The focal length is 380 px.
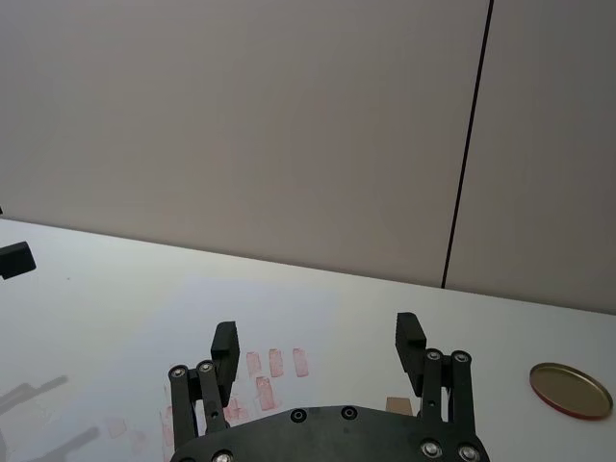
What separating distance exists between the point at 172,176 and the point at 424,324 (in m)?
0.42

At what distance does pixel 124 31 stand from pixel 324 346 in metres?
0.49

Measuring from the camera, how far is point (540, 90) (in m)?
0.40

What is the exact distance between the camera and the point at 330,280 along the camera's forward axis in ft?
1.74

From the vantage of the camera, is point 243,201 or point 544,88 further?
point 243,201

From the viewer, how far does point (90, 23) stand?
52.1 centimetres

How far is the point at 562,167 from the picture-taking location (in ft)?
1.38

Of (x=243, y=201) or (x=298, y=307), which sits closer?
(x=298, y=307)

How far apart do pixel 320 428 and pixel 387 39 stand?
43.1 centimetres

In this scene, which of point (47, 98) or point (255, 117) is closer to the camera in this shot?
point (255, 117)

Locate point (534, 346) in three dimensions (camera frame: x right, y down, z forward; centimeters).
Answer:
(25.2, 12.8, 41.5)

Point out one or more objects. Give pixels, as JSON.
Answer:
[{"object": "stamp", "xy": [399, 404]}]

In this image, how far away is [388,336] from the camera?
430 millimetres

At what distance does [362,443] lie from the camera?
0.296 ft

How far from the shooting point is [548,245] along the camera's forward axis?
0.46 meters

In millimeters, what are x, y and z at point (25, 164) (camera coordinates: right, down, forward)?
(-497, -119, 665)

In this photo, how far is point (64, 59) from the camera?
557 mm

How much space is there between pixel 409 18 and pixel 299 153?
0.20 m
